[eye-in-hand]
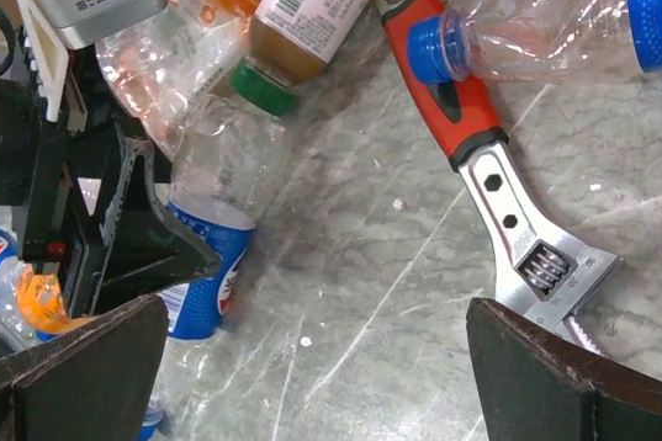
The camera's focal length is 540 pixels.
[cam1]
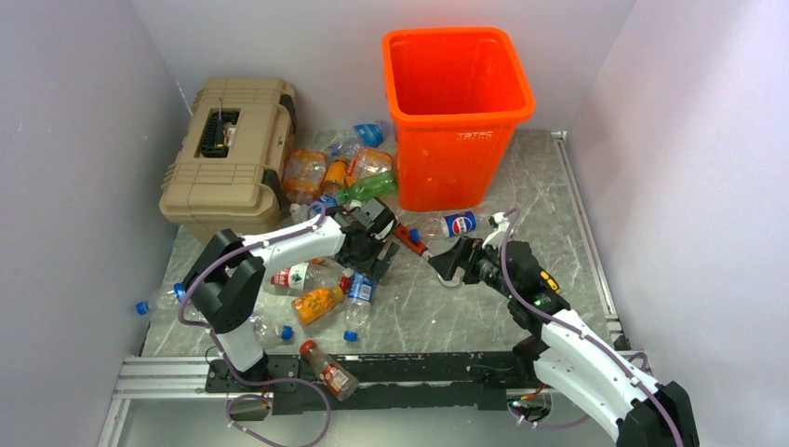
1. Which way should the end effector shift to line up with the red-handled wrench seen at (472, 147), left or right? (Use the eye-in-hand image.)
Right.
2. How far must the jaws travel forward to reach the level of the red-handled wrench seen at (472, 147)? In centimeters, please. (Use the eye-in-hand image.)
11 centimeters.
